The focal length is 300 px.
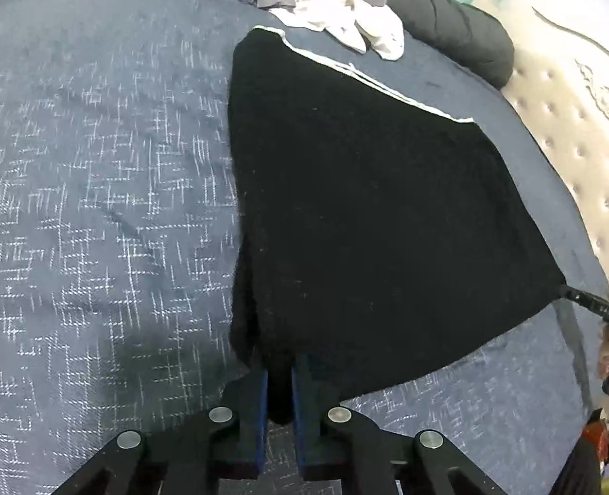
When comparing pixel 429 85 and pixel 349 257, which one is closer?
pixel 349 257

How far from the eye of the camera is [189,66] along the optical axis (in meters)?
0.208

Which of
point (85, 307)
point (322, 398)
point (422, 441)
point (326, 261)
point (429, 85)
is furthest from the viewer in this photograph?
point (429, 85)

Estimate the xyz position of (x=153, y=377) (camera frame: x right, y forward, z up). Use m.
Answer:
(-0.066, 0.111, -0.057)

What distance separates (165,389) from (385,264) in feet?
0.490

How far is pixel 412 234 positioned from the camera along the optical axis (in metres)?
0.218

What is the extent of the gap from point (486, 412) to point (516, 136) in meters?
0.865

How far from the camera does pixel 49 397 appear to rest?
8.1cm

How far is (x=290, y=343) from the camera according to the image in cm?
14.0

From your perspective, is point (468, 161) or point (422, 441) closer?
point (422, 441)

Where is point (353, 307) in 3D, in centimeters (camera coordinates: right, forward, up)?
(2.8, 16.6, -3.4)

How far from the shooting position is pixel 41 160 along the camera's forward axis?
4.65 inches

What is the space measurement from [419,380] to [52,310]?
0.215 metres

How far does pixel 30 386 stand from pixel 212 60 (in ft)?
0.906

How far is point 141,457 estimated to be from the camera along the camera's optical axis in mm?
51

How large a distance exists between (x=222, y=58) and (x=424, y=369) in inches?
11.99

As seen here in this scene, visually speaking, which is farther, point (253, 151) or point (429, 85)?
point (429, 85)

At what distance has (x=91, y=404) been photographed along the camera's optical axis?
0.090 meters

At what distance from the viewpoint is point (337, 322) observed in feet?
0.516

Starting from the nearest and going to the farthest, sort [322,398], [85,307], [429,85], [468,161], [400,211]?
[322,398], [85,307], [400,211], [468,161], [429,85]

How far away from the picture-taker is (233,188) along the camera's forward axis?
0.561 feet

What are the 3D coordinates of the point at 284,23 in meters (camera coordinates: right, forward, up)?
(-0.020, 0.349, 0.331)

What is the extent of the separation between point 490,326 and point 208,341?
24.5 centimetres
